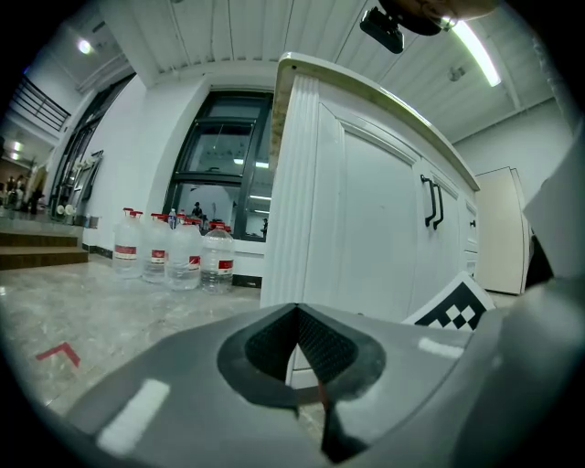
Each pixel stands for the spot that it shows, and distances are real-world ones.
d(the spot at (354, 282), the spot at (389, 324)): 13 centimetres.
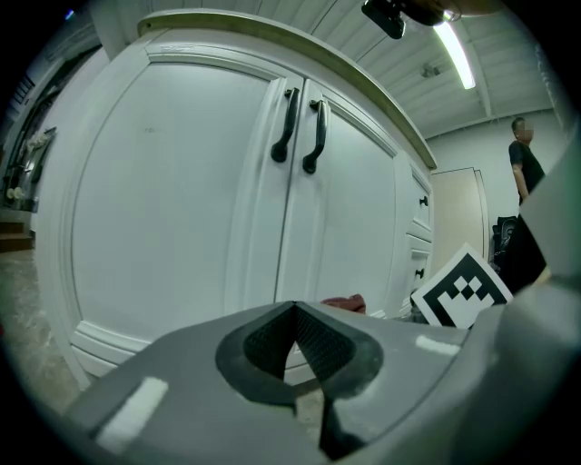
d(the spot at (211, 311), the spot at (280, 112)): 24 centimetres.
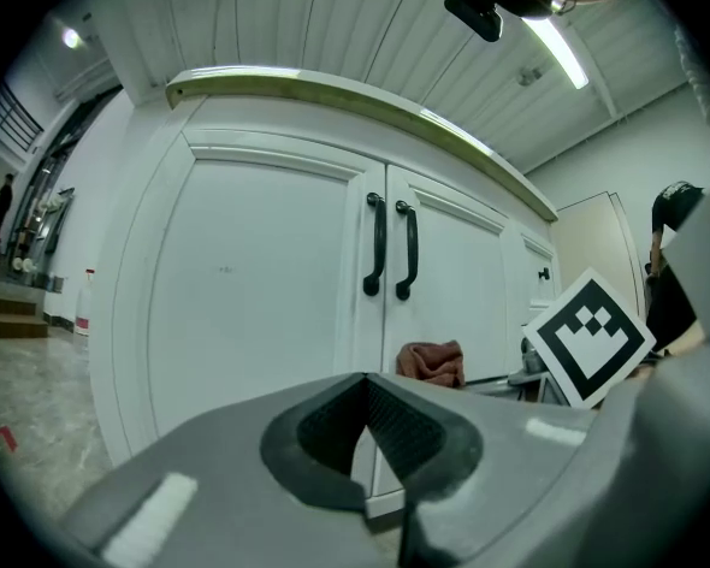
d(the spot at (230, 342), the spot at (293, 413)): 12 centimetres.
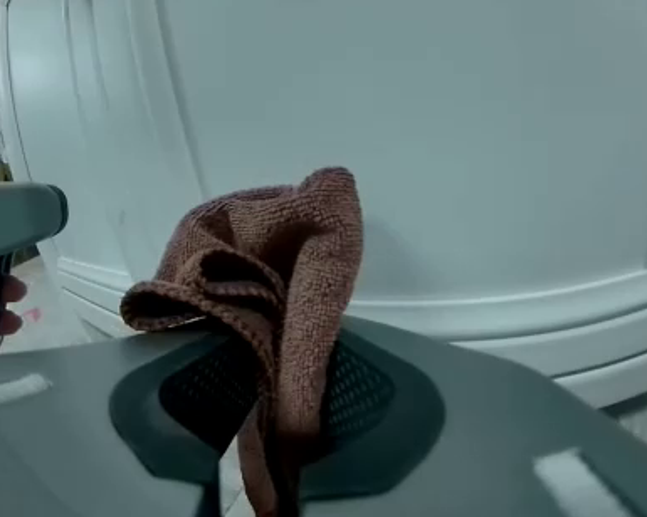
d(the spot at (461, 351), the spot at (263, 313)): 7 centimetres.
